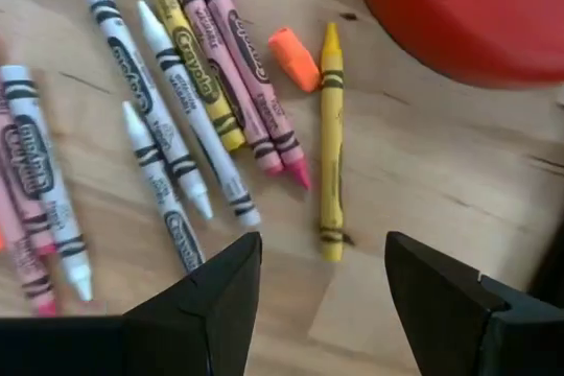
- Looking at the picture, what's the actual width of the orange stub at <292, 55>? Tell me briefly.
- roughly 1.1 centimetres
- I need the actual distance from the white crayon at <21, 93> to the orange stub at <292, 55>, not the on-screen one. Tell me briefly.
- Around 10.1 centimetres, point to point.
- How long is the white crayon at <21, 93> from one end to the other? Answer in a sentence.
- I make the white crayon at <21, 93> about 9.3 centimetres.
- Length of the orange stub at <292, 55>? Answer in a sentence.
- I'd say 2.5 centimetres.
